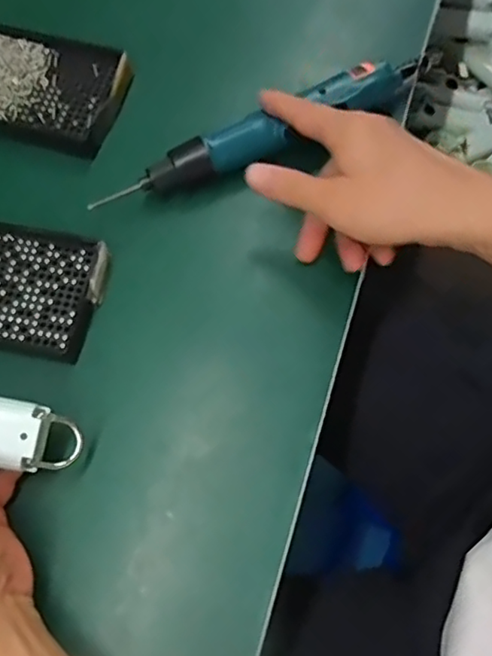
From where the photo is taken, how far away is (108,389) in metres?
0.403

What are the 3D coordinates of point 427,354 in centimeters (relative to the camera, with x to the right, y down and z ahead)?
(16.2, 2.4, 52.8)

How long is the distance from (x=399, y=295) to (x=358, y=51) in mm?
219

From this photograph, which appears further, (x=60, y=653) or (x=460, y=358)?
(x=460, y=358)

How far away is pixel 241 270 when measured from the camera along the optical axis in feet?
1.441

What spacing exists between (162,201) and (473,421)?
1.074 ft

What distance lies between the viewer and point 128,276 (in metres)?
0.433

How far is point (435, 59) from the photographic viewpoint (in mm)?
962

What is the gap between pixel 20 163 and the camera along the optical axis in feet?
1.625

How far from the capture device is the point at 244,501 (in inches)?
14.83

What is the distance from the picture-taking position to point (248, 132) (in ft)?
1.418

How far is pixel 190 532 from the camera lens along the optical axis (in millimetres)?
373

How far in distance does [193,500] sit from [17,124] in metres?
0.321

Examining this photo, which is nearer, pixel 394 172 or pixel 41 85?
pixel 394 172

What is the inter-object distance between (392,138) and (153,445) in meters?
0.247

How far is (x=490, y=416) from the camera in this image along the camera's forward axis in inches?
20.20

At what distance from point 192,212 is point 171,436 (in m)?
0.168

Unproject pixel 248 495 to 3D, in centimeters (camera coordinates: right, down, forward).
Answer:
(0.2, 11.0, 37.8)

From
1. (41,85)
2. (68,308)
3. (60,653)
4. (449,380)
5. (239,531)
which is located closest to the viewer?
(60,653)

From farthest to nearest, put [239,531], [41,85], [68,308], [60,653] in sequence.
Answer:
1. [41,85]
2. [68,308]
3. [239,531]
4. [60,653]

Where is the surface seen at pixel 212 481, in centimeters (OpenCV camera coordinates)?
(-2.2, 10.2, 38.3)

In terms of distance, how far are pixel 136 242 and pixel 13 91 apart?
0.545 feet

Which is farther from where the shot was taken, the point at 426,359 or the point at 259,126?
the point at 426,359
